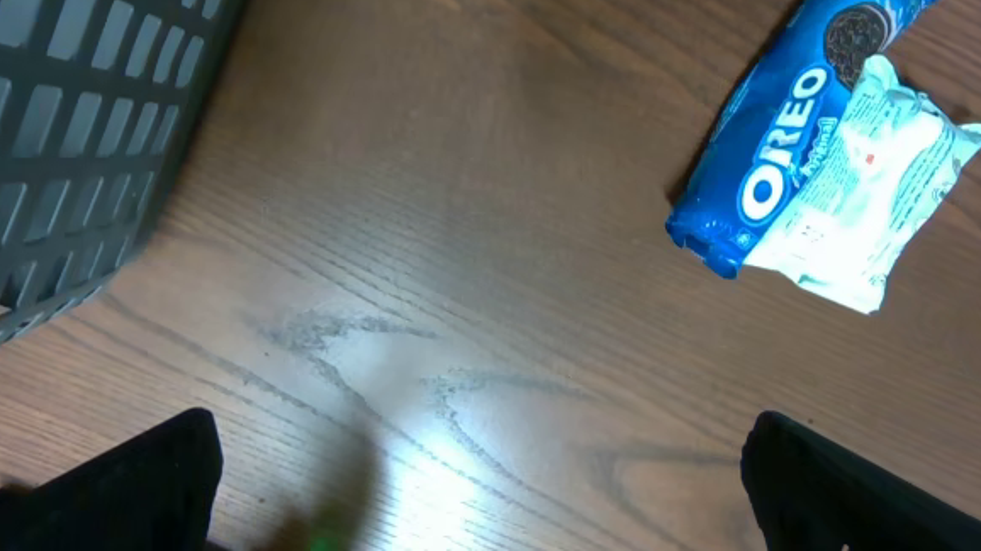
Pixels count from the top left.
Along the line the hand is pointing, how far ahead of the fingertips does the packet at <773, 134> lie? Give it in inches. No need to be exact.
About 8in.
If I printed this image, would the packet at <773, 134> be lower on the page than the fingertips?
No.
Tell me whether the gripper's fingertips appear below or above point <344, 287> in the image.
The gripper's fingertips appear below point <344, 287> in the image.
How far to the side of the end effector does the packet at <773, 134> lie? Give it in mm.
It's 157mm right.
